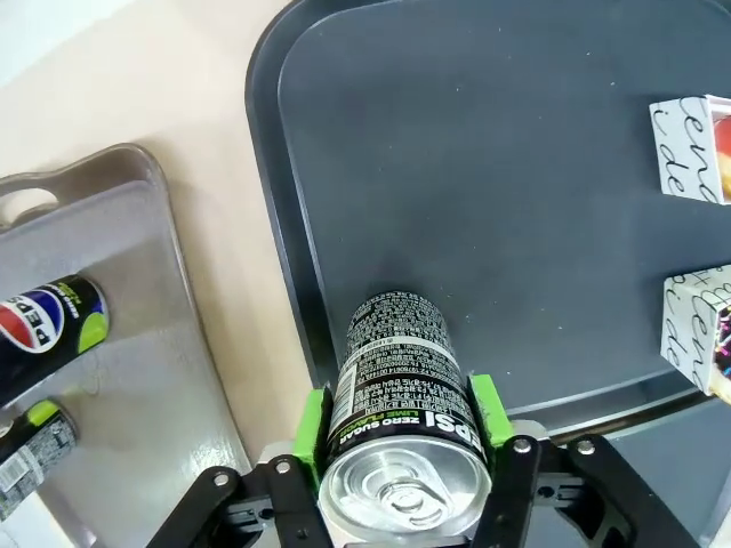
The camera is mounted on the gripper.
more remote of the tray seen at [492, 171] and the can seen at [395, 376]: tray
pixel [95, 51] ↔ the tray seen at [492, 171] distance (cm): 25
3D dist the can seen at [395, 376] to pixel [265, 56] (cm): 17
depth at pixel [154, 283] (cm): 22
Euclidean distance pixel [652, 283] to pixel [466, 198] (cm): 13
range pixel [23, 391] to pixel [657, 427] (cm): 40
